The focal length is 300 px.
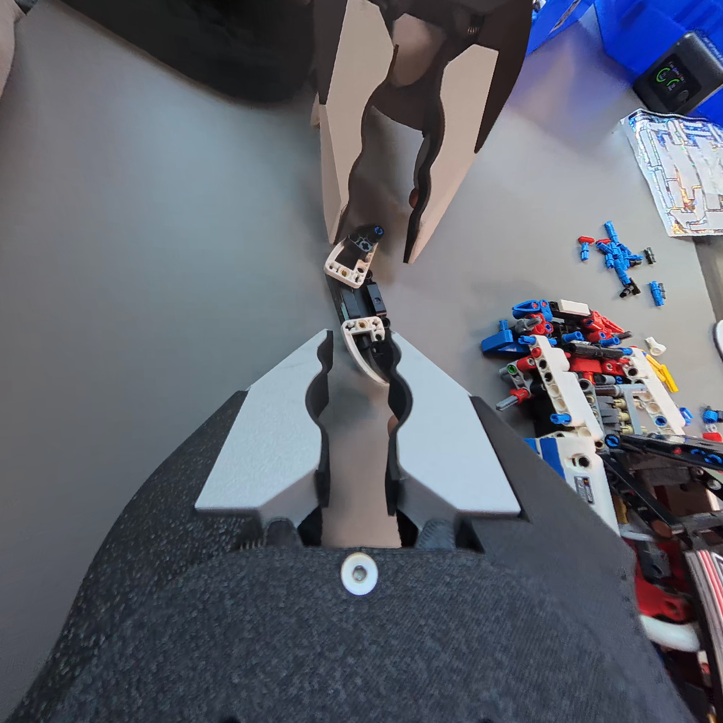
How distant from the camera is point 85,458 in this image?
0.406ft

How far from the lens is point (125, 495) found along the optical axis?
0.124m

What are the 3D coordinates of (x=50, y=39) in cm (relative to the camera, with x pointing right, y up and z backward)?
(-17.2, 17.8, -16.8)

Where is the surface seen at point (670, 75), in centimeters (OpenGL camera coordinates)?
(37.6, 34.7, -36.9)

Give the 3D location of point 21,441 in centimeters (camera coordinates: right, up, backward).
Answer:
(-13.3, -3.1, -11.9)

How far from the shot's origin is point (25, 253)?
13.7 centimetres

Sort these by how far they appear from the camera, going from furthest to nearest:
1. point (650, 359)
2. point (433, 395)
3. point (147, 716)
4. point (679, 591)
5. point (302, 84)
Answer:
point (650, 359), point (302, 84), point (679, 591), point (433, 395), point (147, 716)

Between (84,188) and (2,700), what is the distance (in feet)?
0.678

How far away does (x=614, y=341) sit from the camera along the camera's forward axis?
7.56 inches

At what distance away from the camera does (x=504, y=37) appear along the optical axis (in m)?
0.141

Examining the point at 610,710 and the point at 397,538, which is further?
the point at 397,538

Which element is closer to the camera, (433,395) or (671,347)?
(433,395)

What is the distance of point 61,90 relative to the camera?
0.532 ft

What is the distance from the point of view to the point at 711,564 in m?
0.118

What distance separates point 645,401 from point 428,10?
23.9 cm

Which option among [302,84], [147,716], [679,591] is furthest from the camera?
[302,84]

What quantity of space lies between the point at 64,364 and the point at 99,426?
31 millimetres

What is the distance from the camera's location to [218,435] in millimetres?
79

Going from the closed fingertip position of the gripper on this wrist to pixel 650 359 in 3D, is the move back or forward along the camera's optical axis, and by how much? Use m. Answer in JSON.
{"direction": "forward", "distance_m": 0.096}

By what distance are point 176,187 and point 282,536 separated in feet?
0.627

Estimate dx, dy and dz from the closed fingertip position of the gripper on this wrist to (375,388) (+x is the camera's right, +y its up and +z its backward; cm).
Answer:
(0.8, -2.9, -1.9)

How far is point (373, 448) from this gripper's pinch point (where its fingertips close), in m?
0.062

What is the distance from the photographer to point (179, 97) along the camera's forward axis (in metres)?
0.184

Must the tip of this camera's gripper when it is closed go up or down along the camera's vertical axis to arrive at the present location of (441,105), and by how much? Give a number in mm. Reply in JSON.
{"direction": "up", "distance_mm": 111}

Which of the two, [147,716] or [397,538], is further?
[397,538]

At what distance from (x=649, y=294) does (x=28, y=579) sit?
44.5cm

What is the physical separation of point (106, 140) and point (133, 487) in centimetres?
18.0
